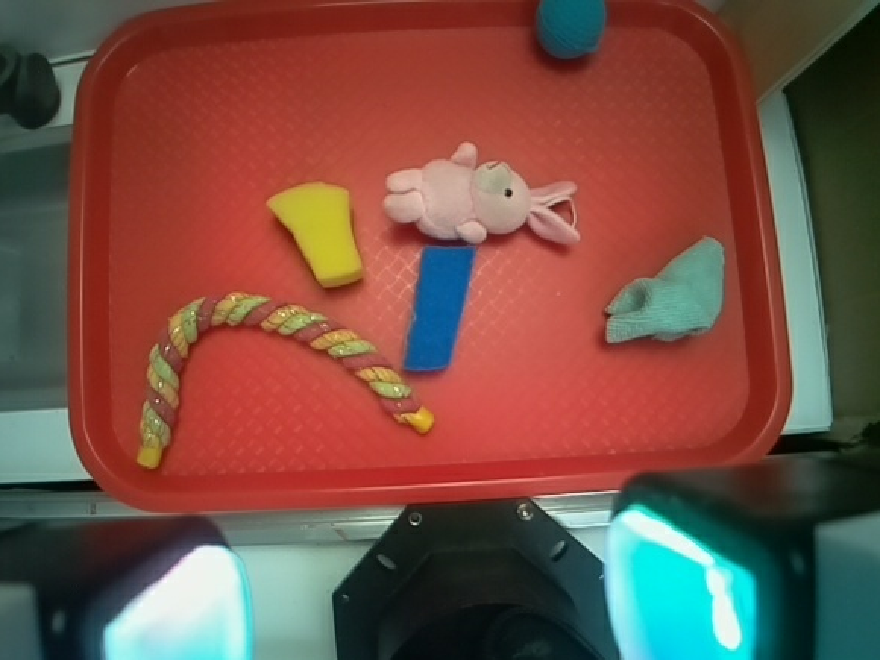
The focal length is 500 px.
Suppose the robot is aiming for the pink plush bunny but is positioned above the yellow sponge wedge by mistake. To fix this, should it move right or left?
right

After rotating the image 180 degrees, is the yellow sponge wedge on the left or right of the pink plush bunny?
right

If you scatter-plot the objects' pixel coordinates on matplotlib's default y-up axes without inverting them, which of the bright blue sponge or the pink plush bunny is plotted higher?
the bright blue sponge

